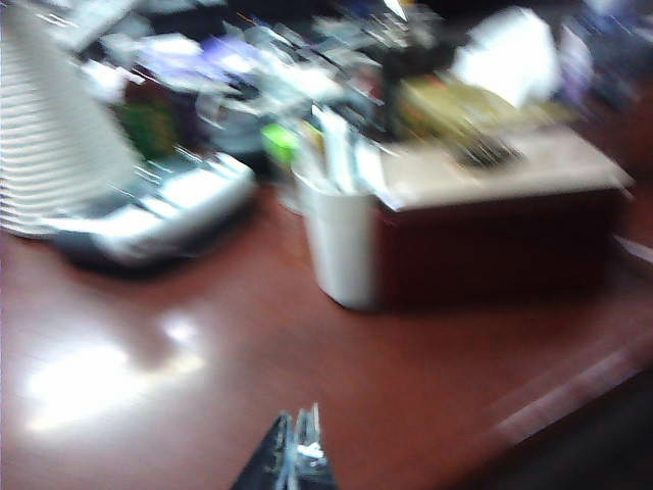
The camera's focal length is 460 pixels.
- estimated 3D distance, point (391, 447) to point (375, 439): 0.9 centimetres
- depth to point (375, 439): 25.0 centimetres
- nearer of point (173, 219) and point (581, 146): point (581, 146)
